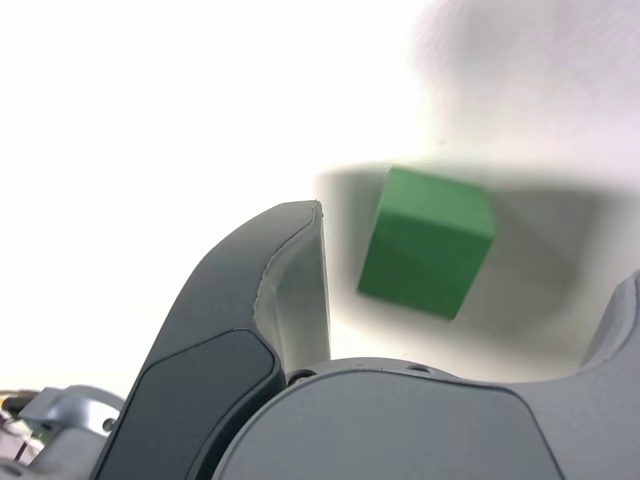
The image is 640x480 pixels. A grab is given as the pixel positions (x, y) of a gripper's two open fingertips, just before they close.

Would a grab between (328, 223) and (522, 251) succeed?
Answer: Yes

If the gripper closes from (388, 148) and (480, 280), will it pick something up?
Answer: Yes

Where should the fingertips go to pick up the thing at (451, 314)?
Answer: [[348, 215], [495, 252]]

